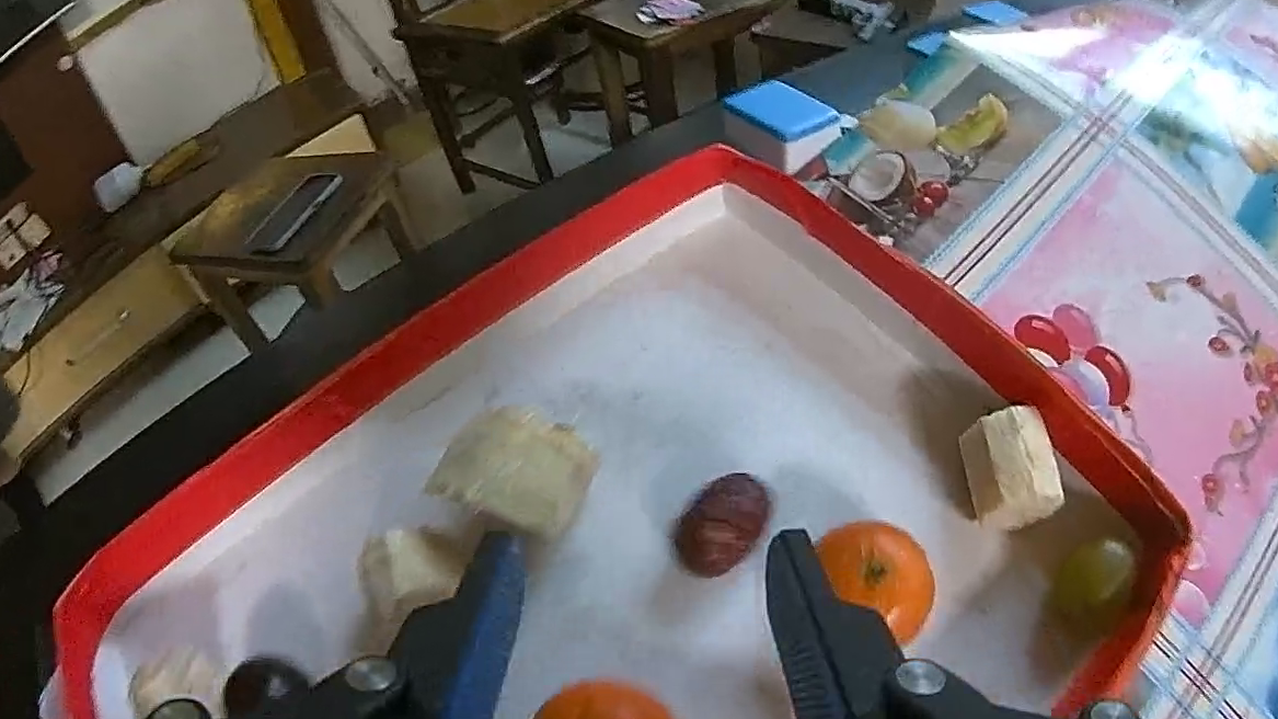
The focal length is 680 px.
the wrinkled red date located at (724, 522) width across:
2.0 cm.
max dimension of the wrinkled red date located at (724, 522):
2.9 cm.
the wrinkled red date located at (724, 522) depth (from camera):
16.7 cm.
